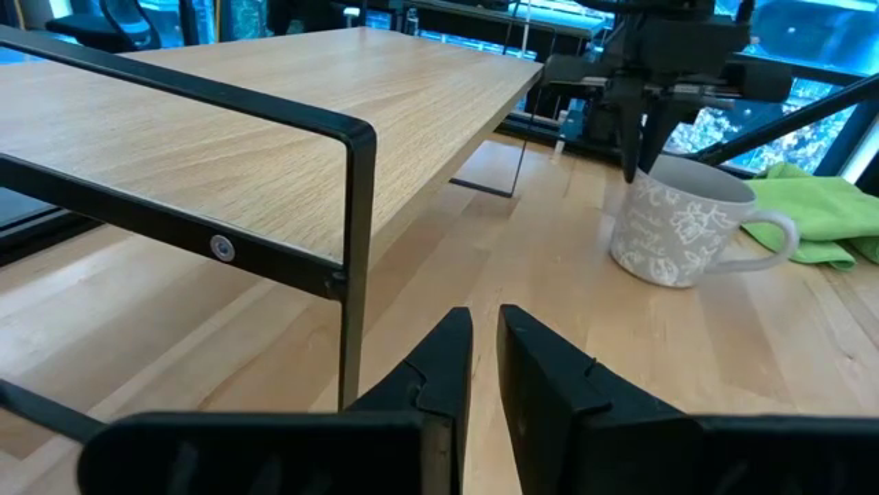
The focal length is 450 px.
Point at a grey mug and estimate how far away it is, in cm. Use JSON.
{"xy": [688, 205], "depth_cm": 37.2}
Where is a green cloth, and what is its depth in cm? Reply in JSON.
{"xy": [831, 211], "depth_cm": 55.2}
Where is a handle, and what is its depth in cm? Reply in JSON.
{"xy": [739, 266], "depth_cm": 42.8}
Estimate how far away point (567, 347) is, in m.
0.080
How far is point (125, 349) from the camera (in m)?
0.266
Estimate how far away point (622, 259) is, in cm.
43.9
